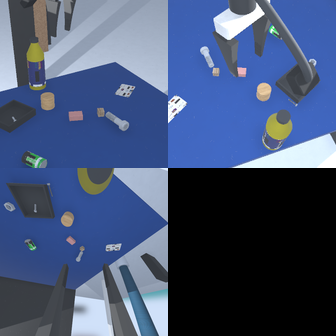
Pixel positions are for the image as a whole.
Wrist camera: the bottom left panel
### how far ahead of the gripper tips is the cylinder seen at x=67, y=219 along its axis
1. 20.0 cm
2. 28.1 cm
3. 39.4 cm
1

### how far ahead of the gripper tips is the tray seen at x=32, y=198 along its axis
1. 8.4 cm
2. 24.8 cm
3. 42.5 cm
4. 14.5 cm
2

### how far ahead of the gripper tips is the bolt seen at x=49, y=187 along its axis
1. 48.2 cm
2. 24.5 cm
2

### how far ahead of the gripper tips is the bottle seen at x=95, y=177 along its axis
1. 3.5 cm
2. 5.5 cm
2

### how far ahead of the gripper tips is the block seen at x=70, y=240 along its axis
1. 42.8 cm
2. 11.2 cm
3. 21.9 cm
3

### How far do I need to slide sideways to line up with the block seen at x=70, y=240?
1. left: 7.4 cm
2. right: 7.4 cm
1

